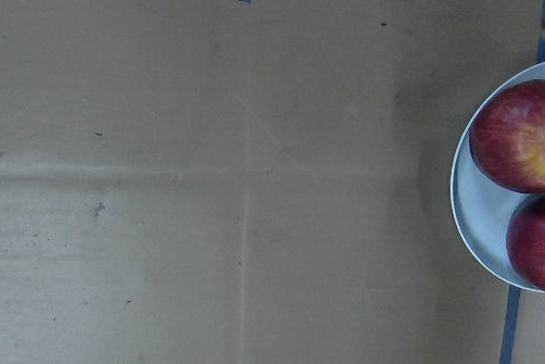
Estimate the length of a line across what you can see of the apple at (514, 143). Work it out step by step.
Actual size: about 7.3 cm
Edges: (514, 86), (514, 190)
Size in pixels = 190 - 86 = 104 px
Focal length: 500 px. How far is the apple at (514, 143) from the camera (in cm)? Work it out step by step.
Depth = focal length * actual size / size in pixels = 500 * 7.3 / 104 = 35.1 cm
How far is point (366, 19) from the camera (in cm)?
38.9
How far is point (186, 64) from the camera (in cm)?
39.5
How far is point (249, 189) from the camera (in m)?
0.412
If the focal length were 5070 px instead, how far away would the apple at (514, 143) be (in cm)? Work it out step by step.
Depth = focal length * actual size / size in pixels = 5070 * 7.3 / 104 = 355.9 cm
